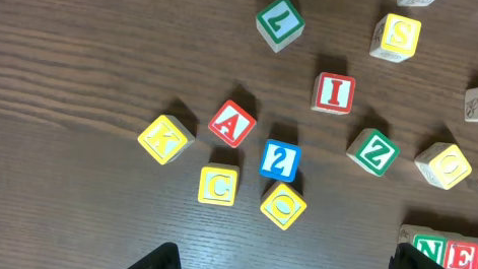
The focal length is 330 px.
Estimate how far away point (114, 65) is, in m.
0.291
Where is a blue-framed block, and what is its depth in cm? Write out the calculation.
Pixel: (273, 175)
Opposite edges: (275, 179), (285, 143)
Apparent span = √((285 - 275)² + (179 - 143)²) = 37 px
Actual span ≈ 3.1 cm
Distance from the camera = focal length · actual span / apparent span = 330 · 3.1 / 37 = 27.6 cm
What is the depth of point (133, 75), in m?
0.292
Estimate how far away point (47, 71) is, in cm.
28.8
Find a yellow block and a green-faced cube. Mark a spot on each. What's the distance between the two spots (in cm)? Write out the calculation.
Yellow block: at (284, 204), depth ≈ 27.6 cm
Green-faced cube: at (279, 21), depth ≈ 26.8 cm
Offset in the image plane ≈ 15.0 cm
Depth offset = 27.6 - 26.8 = 0.8 cm
Straight-line distance = √(offset in the image plane² + depth offset²) = √(15.0² + 0.8²) = 15.0 cm
